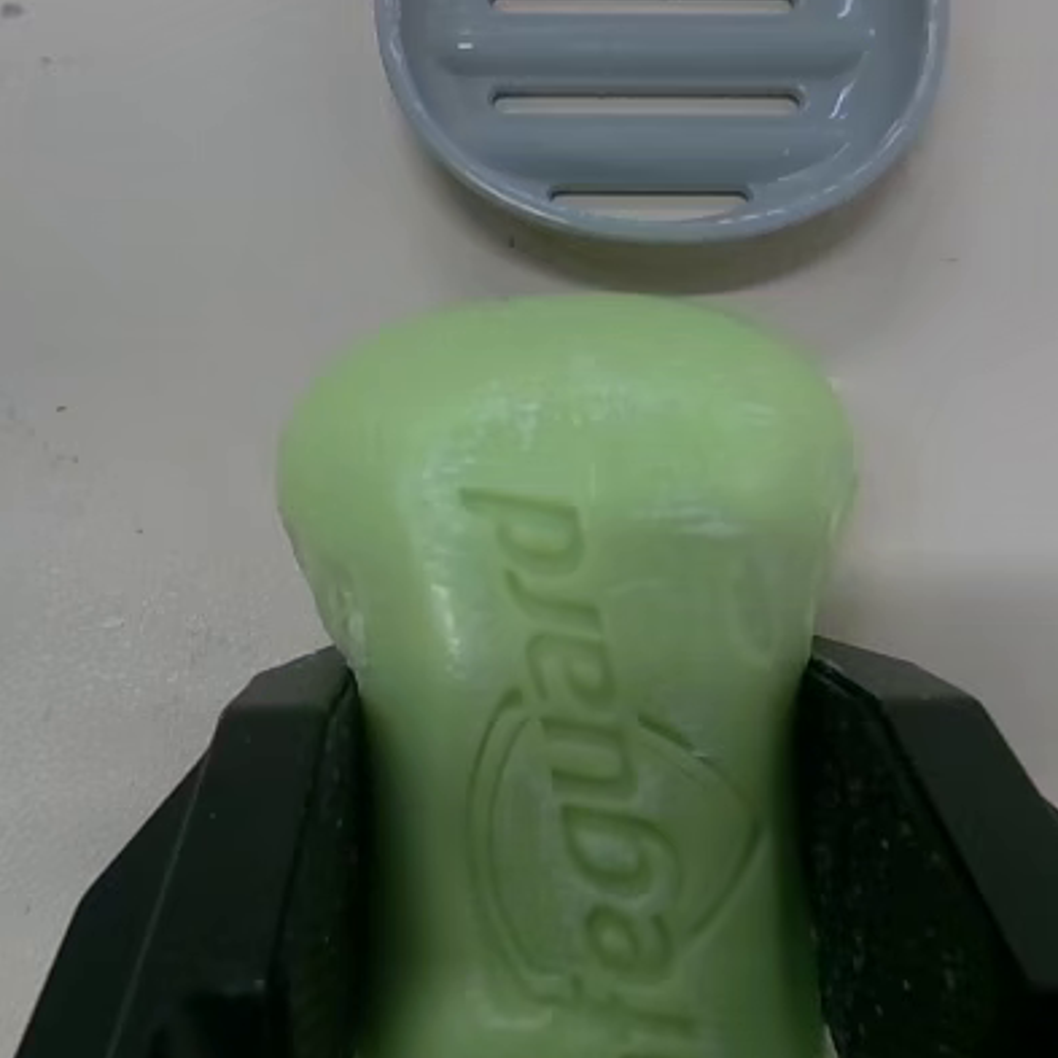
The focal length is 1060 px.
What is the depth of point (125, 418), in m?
0.11
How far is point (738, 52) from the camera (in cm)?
11.0
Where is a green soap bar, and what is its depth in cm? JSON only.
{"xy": [563, 510], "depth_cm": 8.2}
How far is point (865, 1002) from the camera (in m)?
0.07
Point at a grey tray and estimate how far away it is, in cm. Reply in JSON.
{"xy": [725, 87], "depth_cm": 11.0}
